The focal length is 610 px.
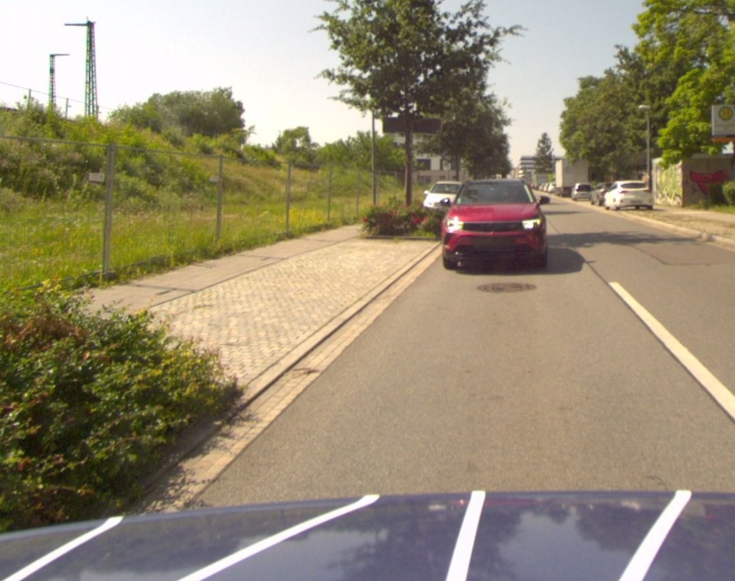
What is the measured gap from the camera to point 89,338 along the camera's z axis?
13.2 feet

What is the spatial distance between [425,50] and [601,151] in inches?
1482

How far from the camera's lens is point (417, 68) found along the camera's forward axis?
14.9m

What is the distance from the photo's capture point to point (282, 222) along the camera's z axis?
1992 cm

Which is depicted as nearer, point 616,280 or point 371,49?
point 616,280

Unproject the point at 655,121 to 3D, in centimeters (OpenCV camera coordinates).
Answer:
(2038, -1159, 3862)

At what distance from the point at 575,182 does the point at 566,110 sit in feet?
23.5

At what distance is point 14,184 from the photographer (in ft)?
72.7

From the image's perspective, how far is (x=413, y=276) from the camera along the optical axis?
10.9 meters

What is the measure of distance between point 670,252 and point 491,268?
4318 mm

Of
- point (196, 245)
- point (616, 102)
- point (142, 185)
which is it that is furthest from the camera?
point (616, 102)

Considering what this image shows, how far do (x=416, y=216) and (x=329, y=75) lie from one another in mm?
4558

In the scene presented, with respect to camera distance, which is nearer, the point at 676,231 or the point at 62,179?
the point at 676,231

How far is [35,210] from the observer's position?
20.1 meters

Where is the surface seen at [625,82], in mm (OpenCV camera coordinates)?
(20364, -16059, 43105)

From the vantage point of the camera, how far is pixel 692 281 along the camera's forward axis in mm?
8824

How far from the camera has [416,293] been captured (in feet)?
30.2

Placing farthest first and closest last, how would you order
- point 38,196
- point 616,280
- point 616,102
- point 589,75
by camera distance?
1. point 589,75
2. point 616,102
3. point 38,196
4. point 616,280

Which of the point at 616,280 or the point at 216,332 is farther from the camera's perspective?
the point at 616,280

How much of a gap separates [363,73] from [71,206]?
1222 cm

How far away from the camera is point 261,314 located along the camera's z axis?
26.4ft

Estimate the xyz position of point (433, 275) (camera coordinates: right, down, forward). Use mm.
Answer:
(1273, -274, 10877)

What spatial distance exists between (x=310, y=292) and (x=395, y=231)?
7928 millimetres
